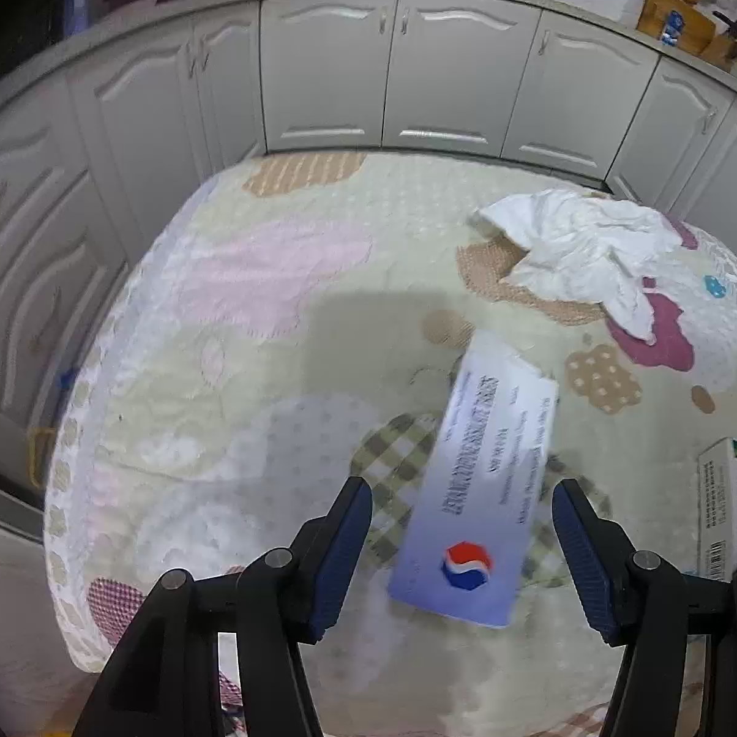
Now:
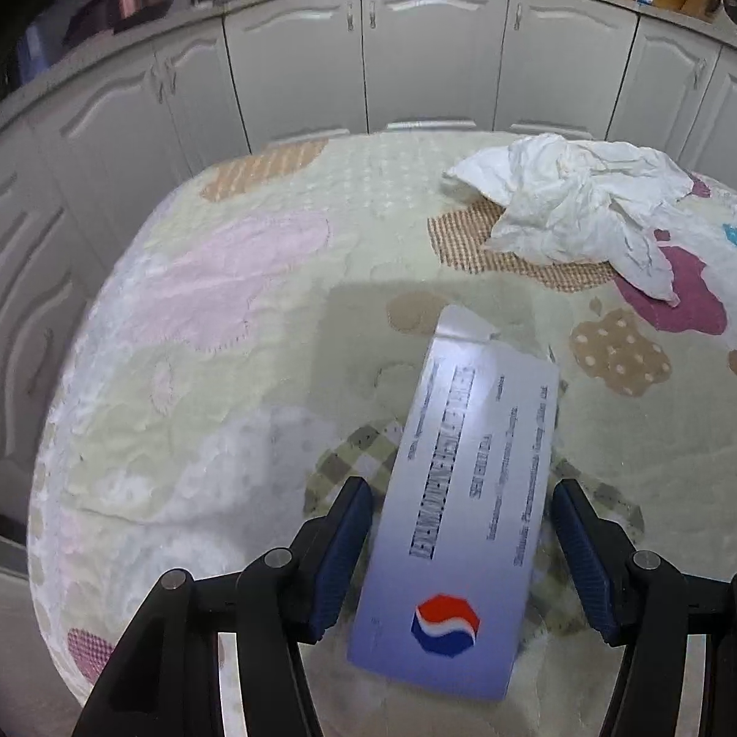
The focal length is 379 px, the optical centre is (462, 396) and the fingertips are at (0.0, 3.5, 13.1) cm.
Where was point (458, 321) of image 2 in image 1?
[482, 341]
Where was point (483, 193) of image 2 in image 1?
[507, 234]
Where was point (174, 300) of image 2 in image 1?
[223, 285]
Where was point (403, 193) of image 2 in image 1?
[435, 220]
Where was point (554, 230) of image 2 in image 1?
[561, 273]
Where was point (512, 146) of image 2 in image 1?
[535, 196]
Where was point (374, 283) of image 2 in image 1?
[410, 298]
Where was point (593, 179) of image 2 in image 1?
[598, 232]
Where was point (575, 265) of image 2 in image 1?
[574, 304]
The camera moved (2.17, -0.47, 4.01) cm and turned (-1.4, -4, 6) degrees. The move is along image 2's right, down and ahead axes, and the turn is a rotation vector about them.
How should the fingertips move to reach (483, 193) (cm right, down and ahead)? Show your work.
In image 1: (507, 234)
Lens distortion: significant, but it mostly cancels in the depth
With the camera's turn undone = (507, 234) rotated by (1.4, 4, -6) degrees = (517, 216)
Parallax in x = 517 - 483 = 34 px
Pixels from centre = 517 - 462 = 55 px
Depth = (focal length * move right - pixels from centre * move ahead) / parallax = (379 * 2.17 - 55 * 4.01) / 34 = (822.43 - 220.55) / 34 = 601.88 / 34 = 17.7 cm
Right of the camera ~ 1.1 cm
Down from the camera ~ -10.6 cm
Offset = (right, down, depth) - fingertips = (1.1, -10.6, 17.7) - (0.0, 3.5, 13.1) = (1.1, -14.1, 4.6) cm
Between the fingers? no
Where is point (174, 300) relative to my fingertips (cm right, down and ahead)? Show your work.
In image 1: (223, 285)
Lens distortion: too large to triangulate
Depth ~ 16.7 cm
Right of the camera ~ -16.7 cm
Down from the camera ~ -5.6 cm
Offset = (right, down, depth) - fingertips = (-16.7, -5.6, 16.7) - (0.0, 3.5, 13.1) = (-16.7, -9.1, 3.6) cm
Between the fingers? no
